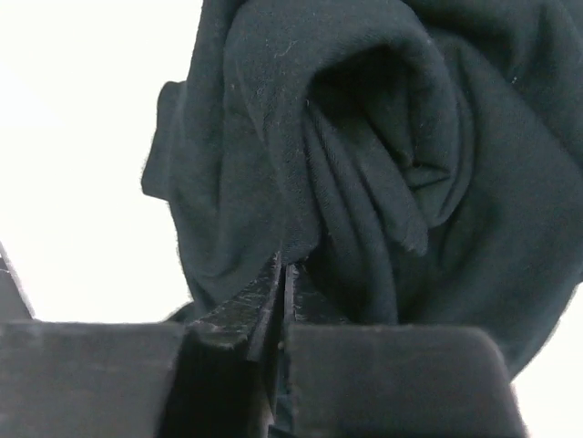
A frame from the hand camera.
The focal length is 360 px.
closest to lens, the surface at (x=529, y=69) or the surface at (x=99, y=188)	The surface at (x=529, y=69)
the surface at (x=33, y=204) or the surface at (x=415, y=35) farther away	The surface at (x=33, y=204)
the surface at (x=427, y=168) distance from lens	12.7 cm
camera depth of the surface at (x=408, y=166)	12.7 cm
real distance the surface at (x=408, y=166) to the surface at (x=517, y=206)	4.3 cm
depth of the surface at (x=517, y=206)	12.9 cm
